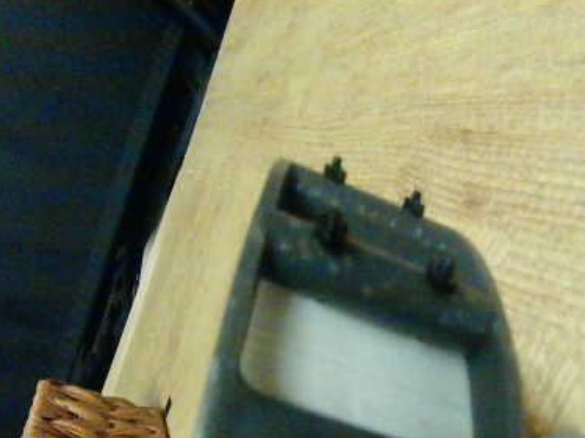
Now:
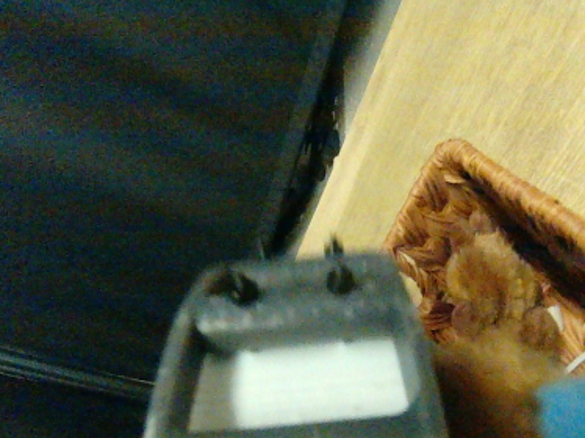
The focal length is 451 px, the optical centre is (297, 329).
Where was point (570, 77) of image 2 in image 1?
[183, 314]
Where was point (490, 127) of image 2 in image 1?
[162, 338]
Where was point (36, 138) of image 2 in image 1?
out of view
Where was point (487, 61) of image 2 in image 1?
[170, 289]
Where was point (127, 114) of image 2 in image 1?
out of view
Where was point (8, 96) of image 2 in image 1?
out of view
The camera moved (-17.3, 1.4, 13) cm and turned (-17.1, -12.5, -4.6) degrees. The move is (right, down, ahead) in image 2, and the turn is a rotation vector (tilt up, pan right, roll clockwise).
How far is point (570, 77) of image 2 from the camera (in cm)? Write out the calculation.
In image 1: (183, 314)
Lens distortion: too large to triangulate
Depth by eye ~ 26.8 cm
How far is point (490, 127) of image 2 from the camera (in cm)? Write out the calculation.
In image 1: (162, 338)
Lens distortion: small
Without the rotation = (162, 338) rotated by (17.1, 12.5, 4.6) degrees = (267, 195)
Disparity in x = 267 - 490 = -223 px
Pixels from centre = 267 - 297 = -30 px
Depth = (focal length * move right - pixels from centre * move ahead) / disparity = (451 * (-17.3) - (-30) * 13) / (-223) = (-7802.3 - (-390)) / (-223) = -7412.3 / (-223) = 33.2 cm
